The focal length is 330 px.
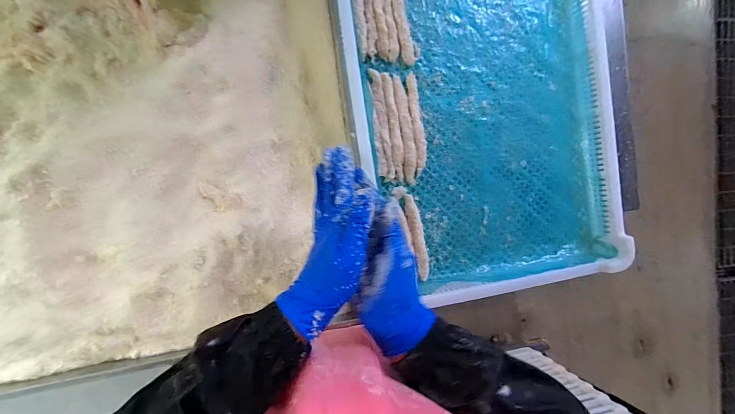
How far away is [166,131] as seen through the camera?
1.505 ft

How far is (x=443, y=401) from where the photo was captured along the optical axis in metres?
0.291

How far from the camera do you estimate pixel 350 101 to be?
0.443m

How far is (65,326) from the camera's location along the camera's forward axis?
16.60 inches

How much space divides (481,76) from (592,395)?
1.133 m

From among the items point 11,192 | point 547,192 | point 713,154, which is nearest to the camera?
point 11,192

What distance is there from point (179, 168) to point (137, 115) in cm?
8.5

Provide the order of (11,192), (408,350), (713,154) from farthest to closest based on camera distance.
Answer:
(713,154) → (11,192) → (408,350)

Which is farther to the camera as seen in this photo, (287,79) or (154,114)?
(287,79)

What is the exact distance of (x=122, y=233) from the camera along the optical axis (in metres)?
0.442

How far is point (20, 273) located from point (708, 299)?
10.062ft

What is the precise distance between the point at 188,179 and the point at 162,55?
0.176 m

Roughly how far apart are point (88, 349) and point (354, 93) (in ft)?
1.617

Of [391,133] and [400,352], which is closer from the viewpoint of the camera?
[400,352]

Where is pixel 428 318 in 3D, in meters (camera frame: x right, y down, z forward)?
(0.060, 0.110, 0.322)

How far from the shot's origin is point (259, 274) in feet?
1.562

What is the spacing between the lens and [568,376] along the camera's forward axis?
1.184 m

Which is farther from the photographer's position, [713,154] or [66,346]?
[713,154]

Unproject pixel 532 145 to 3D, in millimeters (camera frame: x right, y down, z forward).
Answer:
(262, -97, 517)

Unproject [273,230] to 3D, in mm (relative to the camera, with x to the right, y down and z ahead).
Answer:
(-137, 34, 476)

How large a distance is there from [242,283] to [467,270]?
337 millimetres

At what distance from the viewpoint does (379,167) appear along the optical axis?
474mm

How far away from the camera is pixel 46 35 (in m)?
0.445
